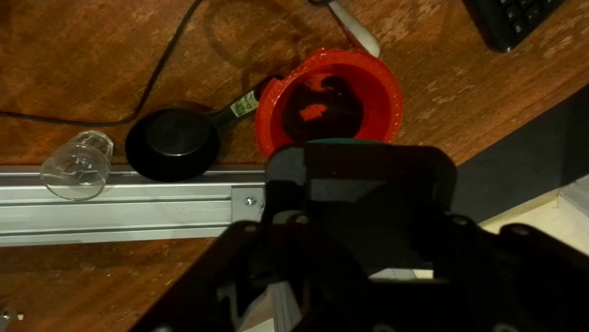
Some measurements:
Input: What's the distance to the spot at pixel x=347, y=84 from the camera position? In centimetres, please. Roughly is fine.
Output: 37 cm
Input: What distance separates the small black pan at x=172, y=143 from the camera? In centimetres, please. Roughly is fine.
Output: 37 cm
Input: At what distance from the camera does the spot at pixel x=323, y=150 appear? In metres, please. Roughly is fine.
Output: 0.15 m
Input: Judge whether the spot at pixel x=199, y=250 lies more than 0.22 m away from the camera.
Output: yep
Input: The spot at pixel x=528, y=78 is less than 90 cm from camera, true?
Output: yep
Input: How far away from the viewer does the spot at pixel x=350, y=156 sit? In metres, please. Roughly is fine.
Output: 0.15 m
